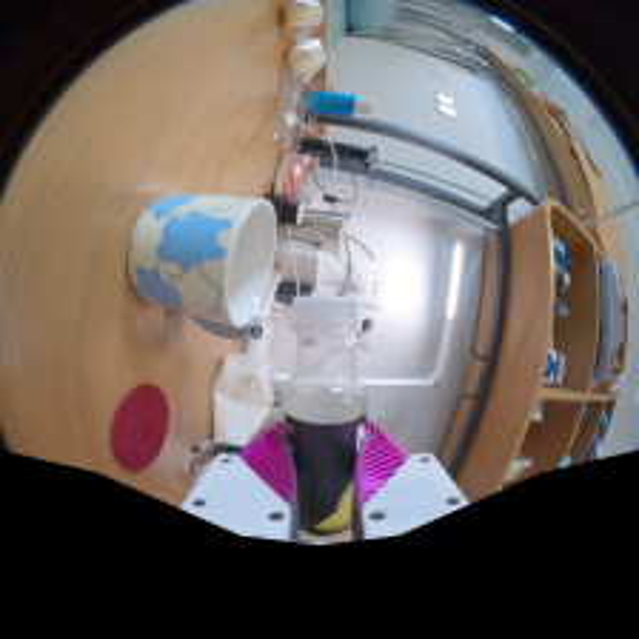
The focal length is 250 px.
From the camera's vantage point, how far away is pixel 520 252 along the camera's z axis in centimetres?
39.9

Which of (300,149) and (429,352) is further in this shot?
(429,352)

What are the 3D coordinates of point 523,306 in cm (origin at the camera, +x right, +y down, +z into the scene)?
(41.3, -2.3, 38.0)

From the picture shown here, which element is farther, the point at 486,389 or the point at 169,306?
the point at 486,389

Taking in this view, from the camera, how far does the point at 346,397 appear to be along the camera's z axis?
0.349 ft

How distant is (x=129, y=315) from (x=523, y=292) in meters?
0.611

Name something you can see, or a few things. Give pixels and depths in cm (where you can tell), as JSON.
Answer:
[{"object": "wooden table", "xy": [101, 172]}, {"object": "clear plastic bottle", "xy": [320, 386]}, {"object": "white cup", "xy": [195, 252], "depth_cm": 11.3}, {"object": "pale wall", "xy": [429, 272], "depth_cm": 57.6}, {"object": "round red coaster", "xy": [138, 426], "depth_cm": 15.2}]

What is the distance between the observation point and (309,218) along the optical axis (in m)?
0.423

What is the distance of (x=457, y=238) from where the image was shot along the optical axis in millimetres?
580

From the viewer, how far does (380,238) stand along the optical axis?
1.901 ft

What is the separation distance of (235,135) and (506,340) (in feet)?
1.933

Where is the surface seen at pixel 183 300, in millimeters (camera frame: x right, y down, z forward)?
(-79, -10, 128)

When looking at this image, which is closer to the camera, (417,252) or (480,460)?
(480,460)

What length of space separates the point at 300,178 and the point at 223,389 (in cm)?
45.9

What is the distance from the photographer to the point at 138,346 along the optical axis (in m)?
0.153

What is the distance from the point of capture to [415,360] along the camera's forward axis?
570mm

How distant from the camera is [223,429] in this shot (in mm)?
325

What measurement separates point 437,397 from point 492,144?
960mm
